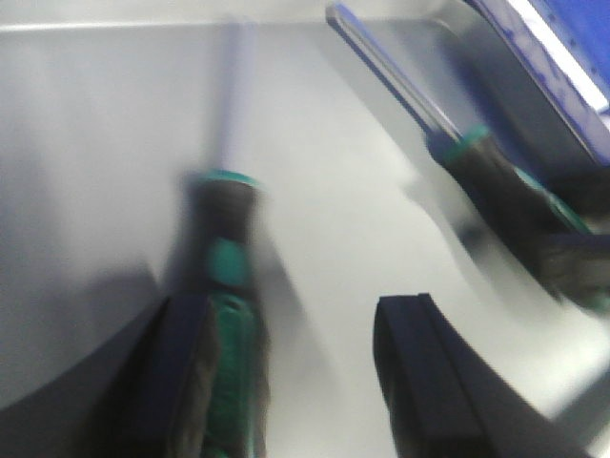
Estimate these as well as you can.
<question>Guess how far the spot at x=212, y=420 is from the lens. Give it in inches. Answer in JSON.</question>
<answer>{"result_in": 5.1}</answer>
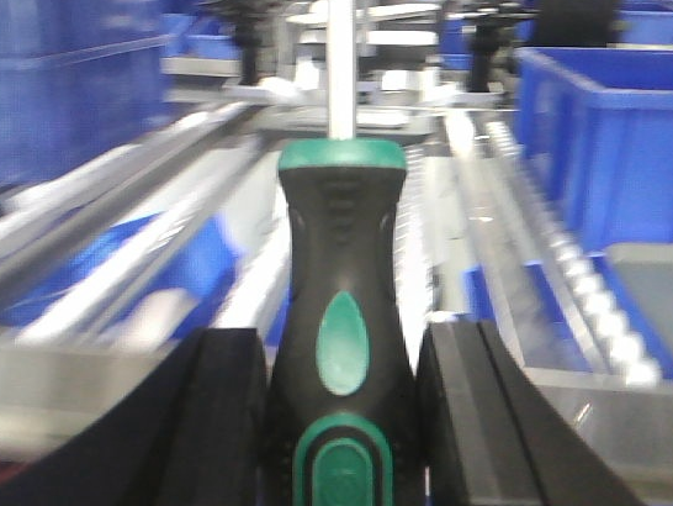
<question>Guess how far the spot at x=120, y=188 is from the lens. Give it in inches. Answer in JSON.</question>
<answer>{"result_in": 29.9}</answer>
